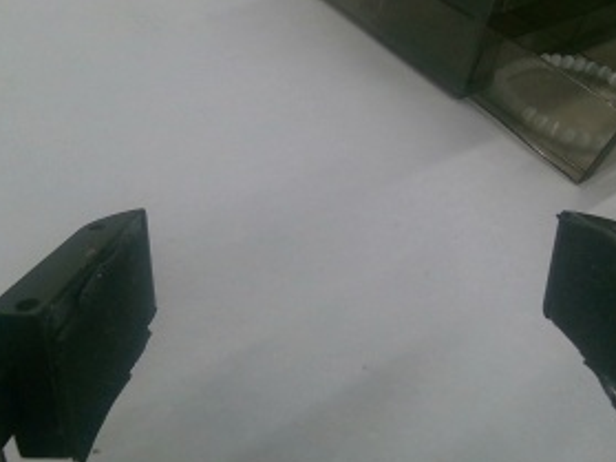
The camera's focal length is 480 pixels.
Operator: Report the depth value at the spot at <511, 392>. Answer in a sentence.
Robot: In this image, the depth of the spot at <511, 392> is roughly 0.125 m.
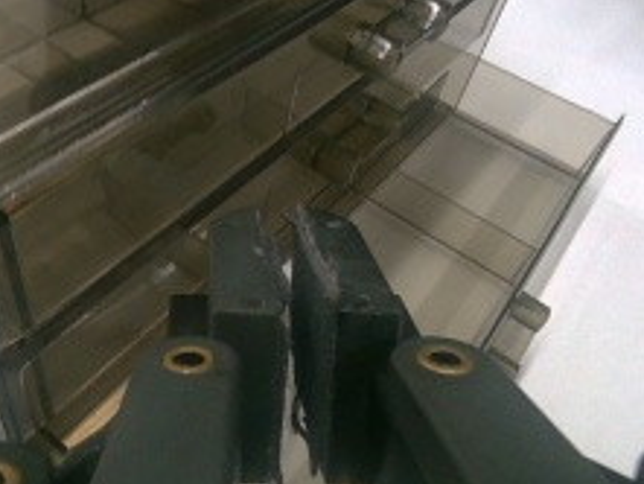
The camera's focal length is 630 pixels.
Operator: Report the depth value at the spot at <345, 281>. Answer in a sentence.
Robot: In this image, the depth of the spot at <345, 281> is roughly 0.084 m.
